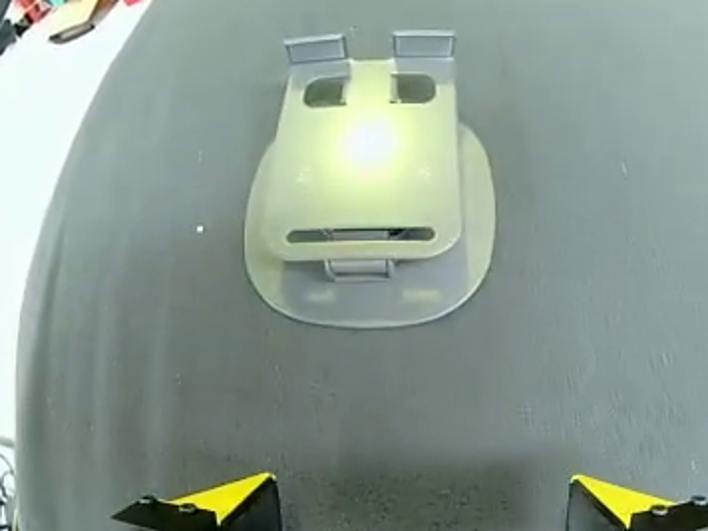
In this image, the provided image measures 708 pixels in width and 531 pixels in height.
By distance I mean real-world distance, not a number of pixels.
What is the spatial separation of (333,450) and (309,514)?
2.2 centimetres

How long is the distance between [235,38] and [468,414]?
0.637 ft

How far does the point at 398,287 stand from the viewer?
0.423 ft

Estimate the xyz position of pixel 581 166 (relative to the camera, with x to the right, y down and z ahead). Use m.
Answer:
(0.080, -0.039, 0.134)

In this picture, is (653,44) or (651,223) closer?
(651,223)

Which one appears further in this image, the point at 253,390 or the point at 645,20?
the point at 645,20

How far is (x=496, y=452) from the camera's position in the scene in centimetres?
10.9

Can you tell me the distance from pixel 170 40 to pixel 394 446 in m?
0.225

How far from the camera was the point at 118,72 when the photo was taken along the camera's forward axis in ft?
0.628

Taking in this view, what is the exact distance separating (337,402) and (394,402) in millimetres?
17

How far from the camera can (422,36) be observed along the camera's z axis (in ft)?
0.406

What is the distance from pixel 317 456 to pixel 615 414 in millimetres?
94

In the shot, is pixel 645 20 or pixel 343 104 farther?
pixel 645 20

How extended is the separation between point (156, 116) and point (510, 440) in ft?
0.637

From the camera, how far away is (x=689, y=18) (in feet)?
0.520

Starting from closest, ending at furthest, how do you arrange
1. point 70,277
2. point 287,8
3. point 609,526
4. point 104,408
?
point 609,526
point 104,408
point 70,277
point 287,8

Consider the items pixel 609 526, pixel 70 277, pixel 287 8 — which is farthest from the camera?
pixel 287 8

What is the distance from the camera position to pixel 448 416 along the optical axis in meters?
0.115

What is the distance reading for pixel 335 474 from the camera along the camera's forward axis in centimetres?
11.4

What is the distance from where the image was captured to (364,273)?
0.125m

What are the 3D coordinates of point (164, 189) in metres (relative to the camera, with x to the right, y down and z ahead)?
(-0.077, -0.032, 0.156)

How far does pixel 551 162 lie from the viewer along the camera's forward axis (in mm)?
136

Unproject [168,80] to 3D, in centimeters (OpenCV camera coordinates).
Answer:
(-9.3, -9.3, 17.9)
